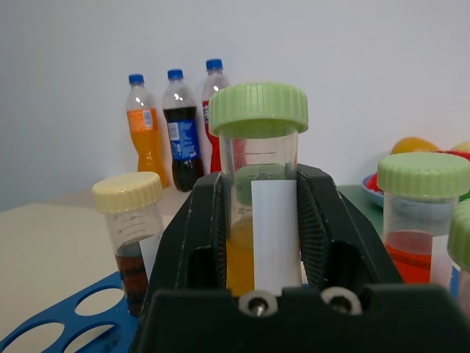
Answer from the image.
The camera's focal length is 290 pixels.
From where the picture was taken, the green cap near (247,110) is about 3.2 in away.
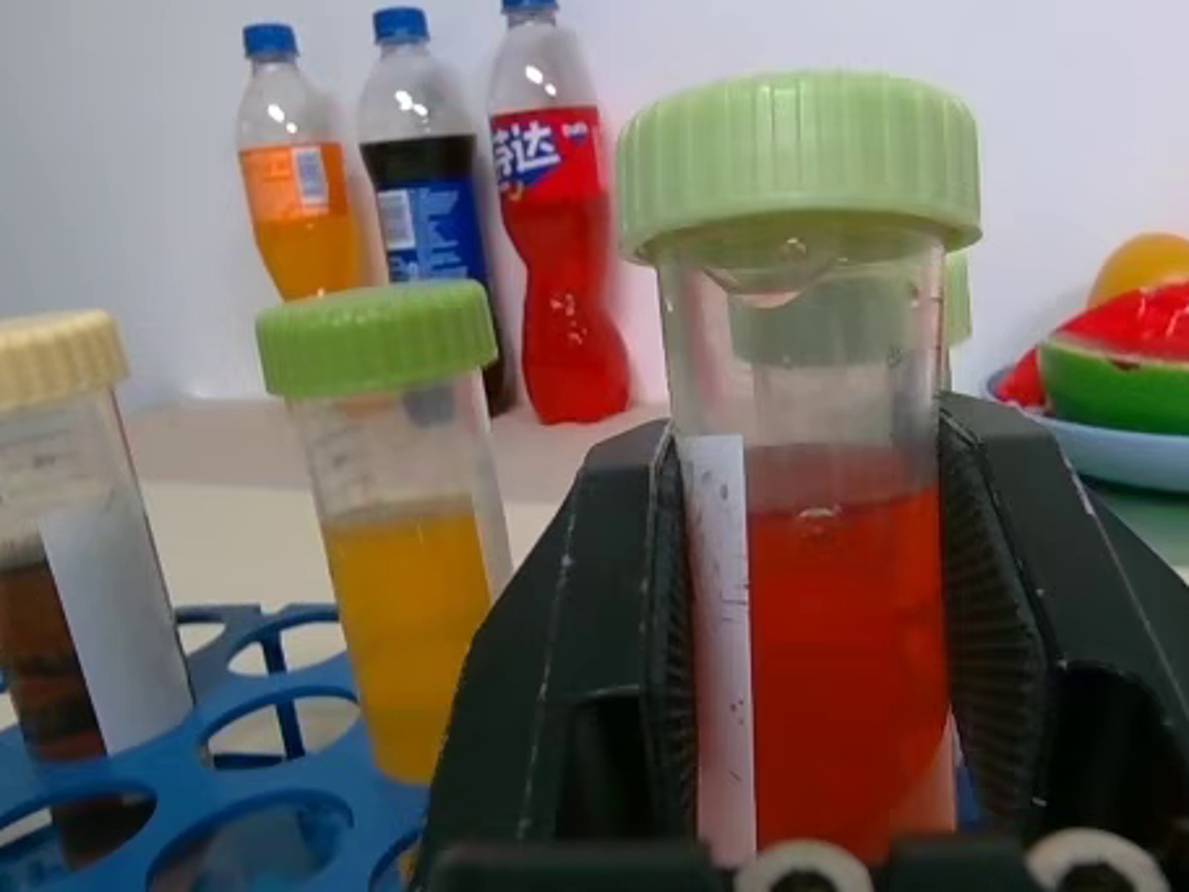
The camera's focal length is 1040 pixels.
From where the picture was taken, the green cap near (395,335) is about 5.8 in away.
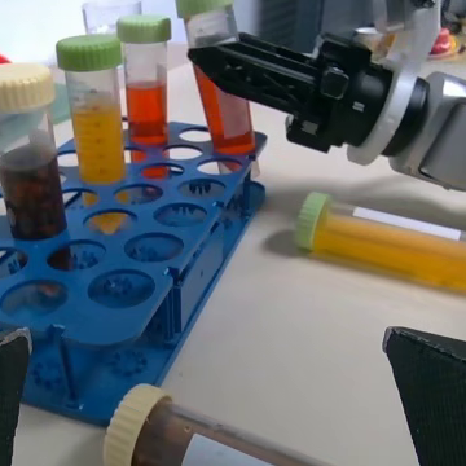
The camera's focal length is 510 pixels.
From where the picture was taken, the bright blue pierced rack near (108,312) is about 8.1 in away.
